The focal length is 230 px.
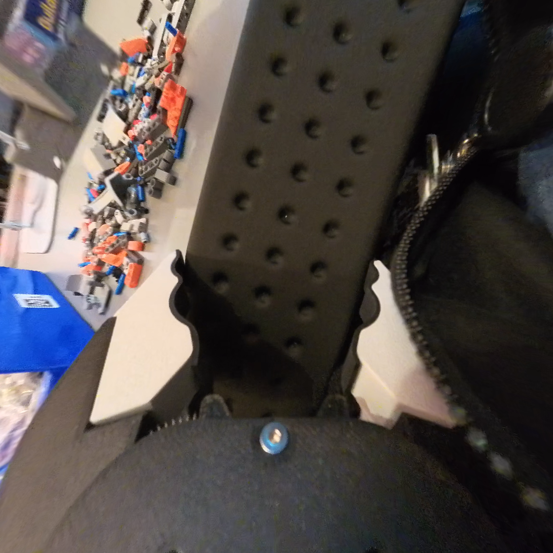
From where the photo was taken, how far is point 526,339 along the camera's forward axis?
0.237 feet

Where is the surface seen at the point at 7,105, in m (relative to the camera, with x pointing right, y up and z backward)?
(-1.133, 0.720, -0.979)

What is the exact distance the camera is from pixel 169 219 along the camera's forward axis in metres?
0.197

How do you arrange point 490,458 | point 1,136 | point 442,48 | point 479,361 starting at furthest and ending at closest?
1. point 1,136
2. point 442,48
3. point 479,361
4. point 490,458

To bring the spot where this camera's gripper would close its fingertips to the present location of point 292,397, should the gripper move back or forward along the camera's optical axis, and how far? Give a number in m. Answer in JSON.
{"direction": "back", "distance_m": 0.028}

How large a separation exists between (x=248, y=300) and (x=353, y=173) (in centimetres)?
8.1

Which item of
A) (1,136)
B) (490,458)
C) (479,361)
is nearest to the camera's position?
(490,458)

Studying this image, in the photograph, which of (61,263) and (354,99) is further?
(61,263)

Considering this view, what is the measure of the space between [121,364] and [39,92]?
15.5 cm

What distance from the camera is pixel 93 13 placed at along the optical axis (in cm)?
33.2

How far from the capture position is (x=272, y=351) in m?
0.122

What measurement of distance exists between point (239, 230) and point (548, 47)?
118 millimetres

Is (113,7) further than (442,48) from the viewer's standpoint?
Yes

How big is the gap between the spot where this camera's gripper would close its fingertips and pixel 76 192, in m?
0.336

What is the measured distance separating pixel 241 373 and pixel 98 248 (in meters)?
0.206

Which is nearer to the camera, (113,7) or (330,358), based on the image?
(330,358)

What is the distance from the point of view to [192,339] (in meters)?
0.076

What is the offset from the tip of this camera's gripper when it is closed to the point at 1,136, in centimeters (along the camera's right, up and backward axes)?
(-44.5, 21.1, -22.4)

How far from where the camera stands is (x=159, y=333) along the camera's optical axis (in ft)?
0.258

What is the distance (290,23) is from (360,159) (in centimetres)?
6.9

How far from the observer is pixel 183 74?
20.1 centimetres

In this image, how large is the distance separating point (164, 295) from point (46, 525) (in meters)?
0.065

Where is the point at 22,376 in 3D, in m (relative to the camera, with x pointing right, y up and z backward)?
(-0.246, -0.097, -0.225)

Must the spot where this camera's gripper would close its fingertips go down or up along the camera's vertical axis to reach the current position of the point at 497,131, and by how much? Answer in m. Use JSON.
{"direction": "up", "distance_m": 0.035}

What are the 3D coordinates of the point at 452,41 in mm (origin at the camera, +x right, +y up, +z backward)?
(79, 106, -104)

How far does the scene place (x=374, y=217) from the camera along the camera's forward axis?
112mm

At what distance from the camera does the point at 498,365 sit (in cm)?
7.1
